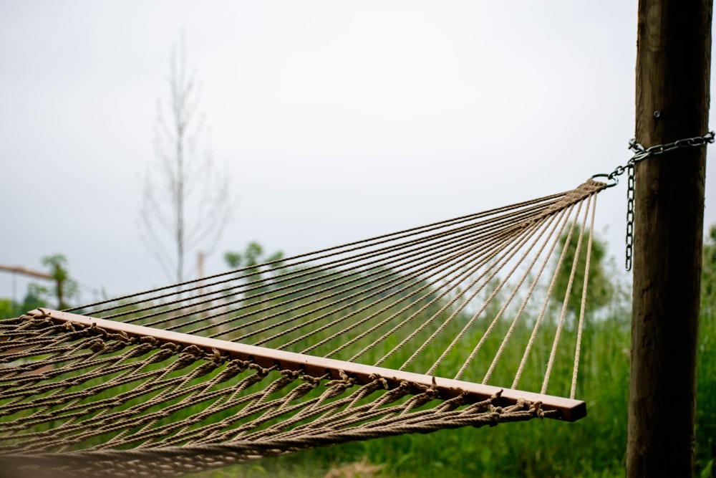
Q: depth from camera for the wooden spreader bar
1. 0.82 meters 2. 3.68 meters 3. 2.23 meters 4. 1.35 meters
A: 3
